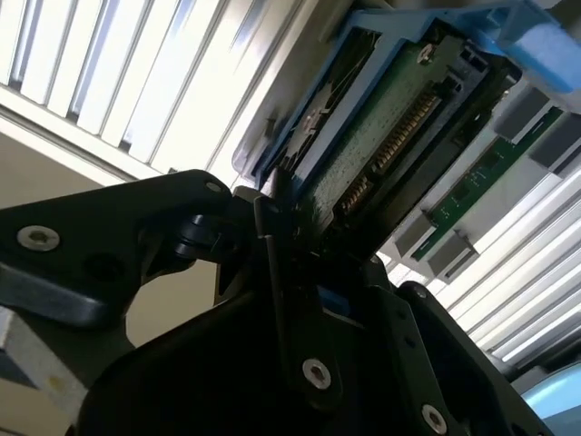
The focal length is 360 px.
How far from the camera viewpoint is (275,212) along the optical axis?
4.55 inches

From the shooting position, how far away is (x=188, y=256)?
0.320 ft

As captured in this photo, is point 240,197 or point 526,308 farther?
point 526,308

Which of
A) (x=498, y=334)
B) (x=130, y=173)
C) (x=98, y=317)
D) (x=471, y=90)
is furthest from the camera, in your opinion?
(x=498, y=334)

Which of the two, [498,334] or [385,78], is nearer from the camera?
[385,78]

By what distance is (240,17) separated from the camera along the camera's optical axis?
8.89 inches

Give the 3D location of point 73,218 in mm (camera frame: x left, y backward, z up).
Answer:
(44, -72, 1)

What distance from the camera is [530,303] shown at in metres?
0.338

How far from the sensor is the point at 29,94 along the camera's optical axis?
25.2 centimetres

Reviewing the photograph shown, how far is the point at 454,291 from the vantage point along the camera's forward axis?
0.333 meters

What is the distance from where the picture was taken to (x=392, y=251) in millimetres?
300

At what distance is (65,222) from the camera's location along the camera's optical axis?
0.070 m

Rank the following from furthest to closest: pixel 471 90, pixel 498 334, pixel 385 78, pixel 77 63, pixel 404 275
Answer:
pixel 498 334 → pixel 404 275 → pixel 77 63 → pixel 385 78 → pixel 471 90

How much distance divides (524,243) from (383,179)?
27.1 cm

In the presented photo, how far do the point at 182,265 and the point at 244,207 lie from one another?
0.026 metres

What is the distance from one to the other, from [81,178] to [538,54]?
30.5 cm

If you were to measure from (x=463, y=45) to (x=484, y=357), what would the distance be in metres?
0.079

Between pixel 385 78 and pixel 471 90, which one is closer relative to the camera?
pixel 471 90

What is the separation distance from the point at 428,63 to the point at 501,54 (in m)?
0.016

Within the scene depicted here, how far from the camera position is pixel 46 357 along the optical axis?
0.187ft

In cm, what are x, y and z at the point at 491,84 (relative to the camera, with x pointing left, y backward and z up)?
(-4.8, -8.5, 3.3)

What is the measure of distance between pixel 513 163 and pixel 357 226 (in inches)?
7.27

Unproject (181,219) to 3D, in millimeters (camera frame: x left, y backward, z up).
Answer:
(29, -93, 0)
